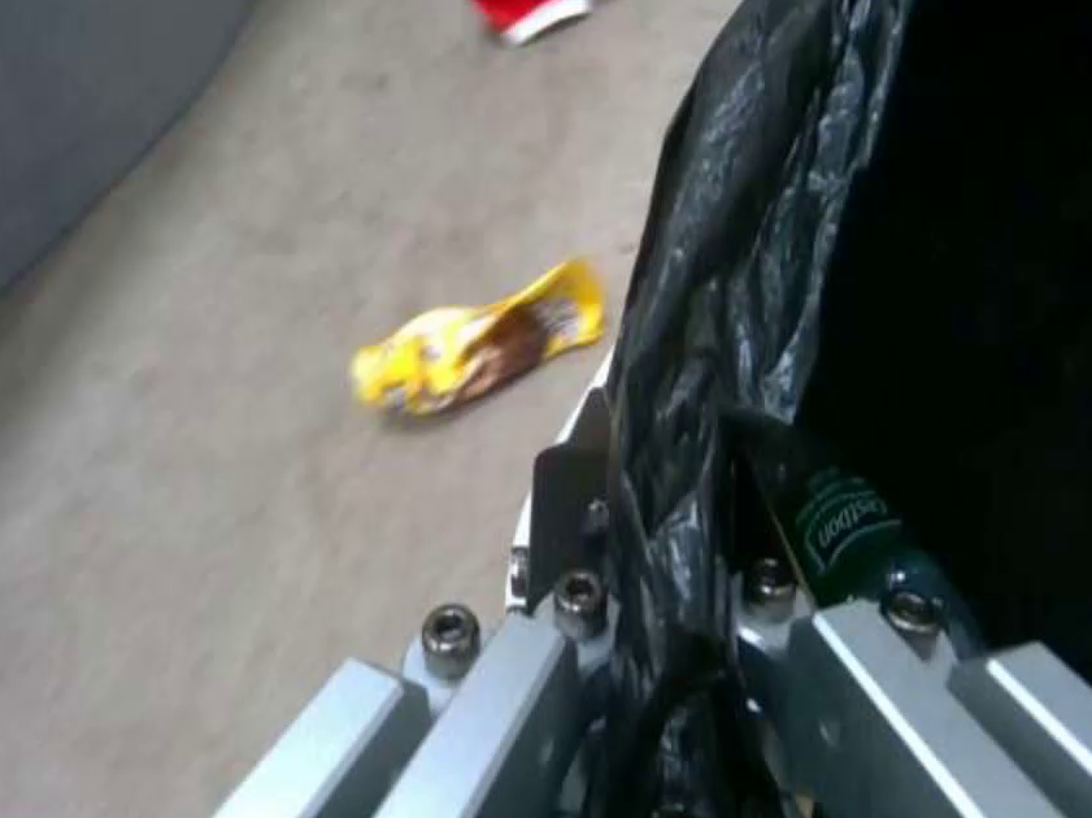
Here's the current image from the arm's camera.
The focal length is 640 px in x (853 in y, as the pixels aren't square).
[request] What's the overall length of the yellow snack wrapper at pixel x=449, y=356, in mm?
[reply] 188
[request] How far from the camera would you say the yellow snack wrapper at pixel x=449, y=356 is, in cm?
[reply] 45.6
